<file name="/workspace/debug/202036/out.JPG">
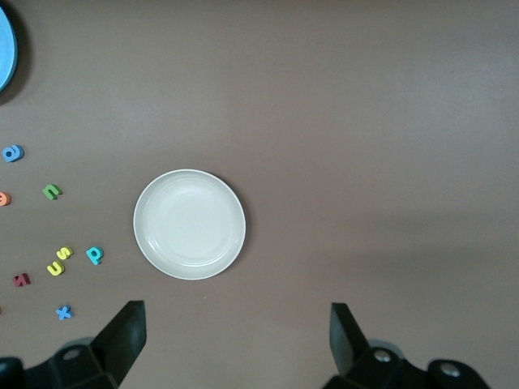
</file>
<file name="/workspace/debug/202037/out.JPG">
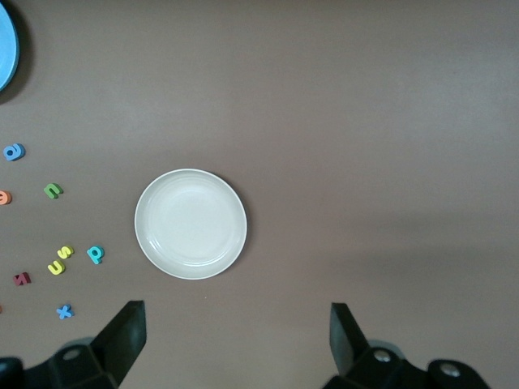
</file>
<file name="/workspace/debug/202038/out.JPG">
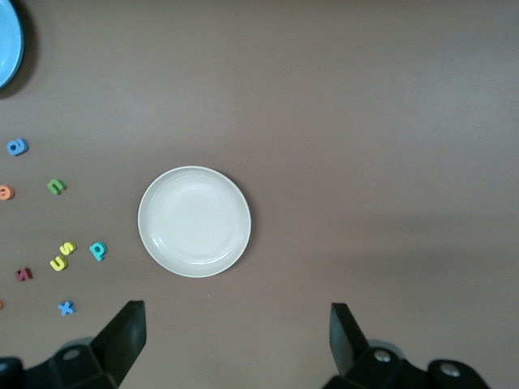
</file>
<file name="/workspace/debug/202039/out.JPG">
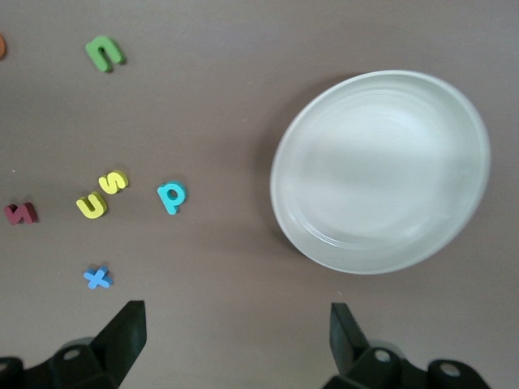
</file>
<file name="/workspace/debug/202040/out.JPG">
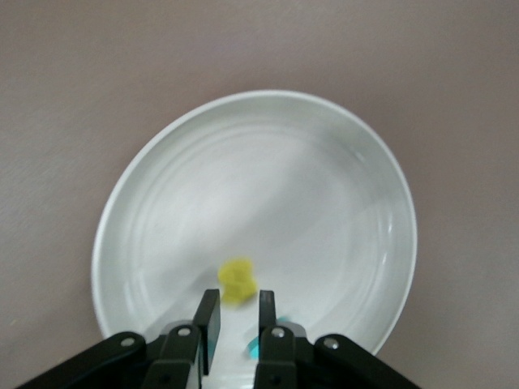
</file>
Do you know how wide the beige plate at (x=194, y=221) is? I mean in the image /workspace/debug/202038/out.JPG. Roughly 199 mm
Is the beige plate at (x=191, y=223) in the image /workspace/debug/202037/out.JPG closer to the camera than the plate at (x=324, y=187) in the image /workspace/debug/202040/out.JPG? No
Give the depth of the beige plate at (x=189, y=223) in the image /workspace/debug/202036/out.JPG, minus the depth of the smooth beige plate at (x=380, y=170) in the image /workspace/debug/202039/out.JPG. 260 mm
